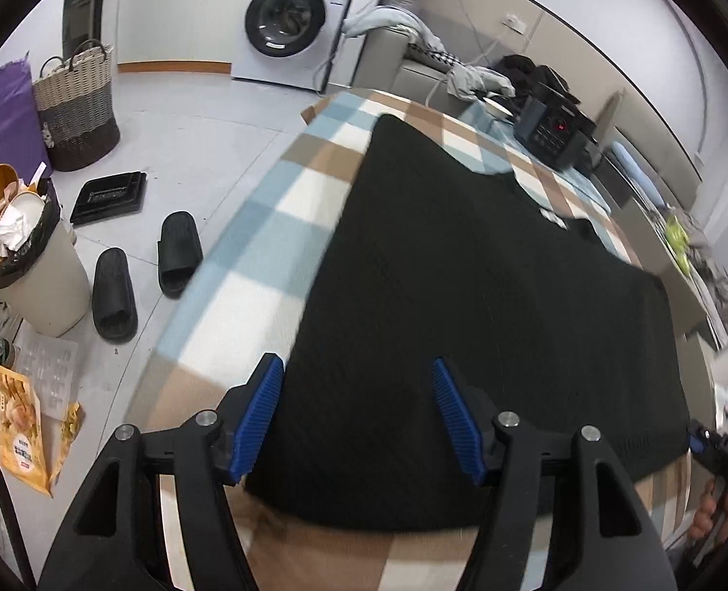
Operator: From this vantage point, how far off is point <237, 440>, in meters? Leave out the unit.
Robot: 0.068
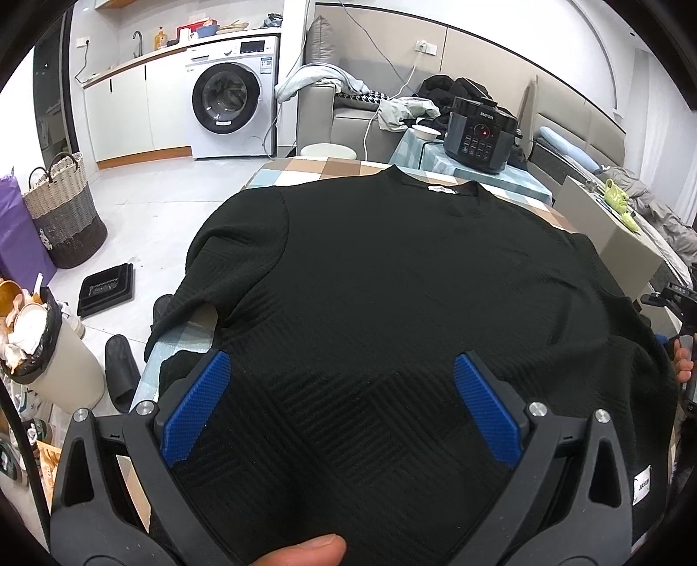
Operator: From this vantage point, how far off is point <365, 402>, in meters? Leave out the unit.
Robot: 0.187
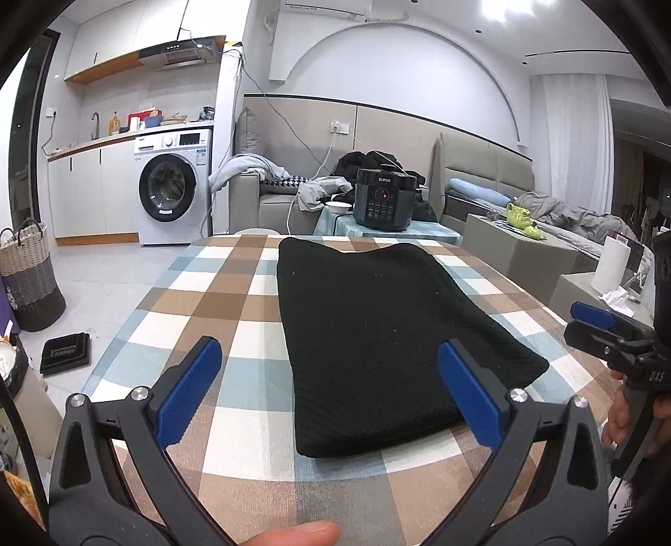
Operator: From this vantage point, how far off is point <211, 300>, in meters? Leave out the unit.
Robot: 0.361
